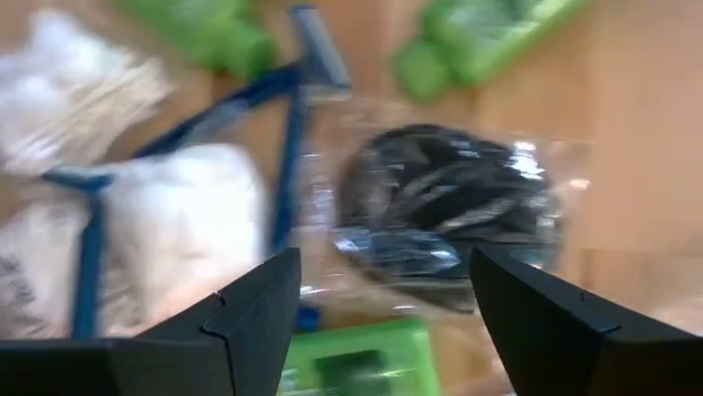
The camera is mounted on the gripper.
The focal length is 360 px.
alignment offset from the tool axis to the small green bottle at (211, 26):
left 68mm, then up 70mm
TCP approach distance the small green bottle at (211, 26):
59mm
